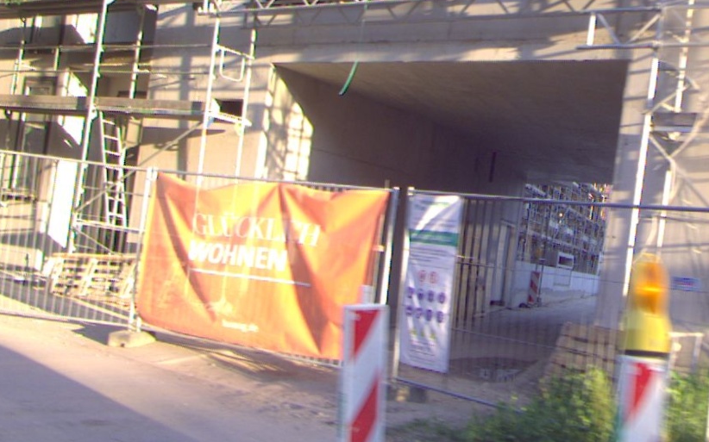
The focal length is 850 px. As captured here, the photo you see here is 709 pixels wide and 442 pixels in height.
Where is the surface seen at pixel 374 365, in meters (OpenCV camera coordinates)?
(0.10, 0.64, 3.97)

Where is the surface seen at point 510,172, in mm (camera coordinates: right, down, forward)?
(4455, -1355, 24161)

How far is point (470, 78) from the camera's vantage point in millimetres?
13252

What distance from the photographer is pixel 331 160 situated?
53.5ft

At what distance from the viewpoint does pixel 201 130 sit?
16232 mm

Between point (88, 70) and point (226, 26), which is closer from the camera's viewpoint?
point (226, 26)

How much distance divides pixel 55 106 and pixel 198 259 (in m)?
8.77

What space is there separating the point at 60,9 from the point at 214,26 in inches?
168

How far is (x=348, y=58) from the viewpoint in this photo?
13.9 metres

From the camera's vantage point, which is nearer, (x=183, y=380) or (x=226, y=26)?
(x=183, y=380)

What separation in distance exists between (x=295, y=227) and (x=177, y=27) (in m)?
8.99

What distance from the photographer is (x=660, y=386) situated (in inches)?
119

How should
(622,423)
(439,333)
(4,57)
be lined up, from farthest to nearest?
(4,57), (439,333), (622,423)

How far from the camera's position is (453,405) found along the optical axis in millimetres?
8209

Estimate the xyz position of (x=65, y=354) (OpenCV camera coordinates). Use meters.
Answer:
(-2.90, 1.34, 9.49)

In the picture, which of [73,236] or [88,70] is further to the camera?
[88,70]

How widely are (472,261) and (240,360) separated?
37.5ft

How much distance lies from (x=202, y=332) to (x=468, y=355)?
19.0 ft

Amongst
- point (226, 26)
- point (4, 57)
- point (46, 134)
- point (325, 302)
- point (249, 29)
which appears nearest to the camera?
point (325, 302)

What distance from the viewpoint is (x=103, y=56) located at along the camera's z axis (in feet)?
60.8

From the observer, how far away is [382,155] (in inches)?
678

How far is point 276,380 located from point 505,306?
17.0 meters

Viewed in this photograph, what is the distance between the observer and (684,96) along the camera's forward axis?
9.87m
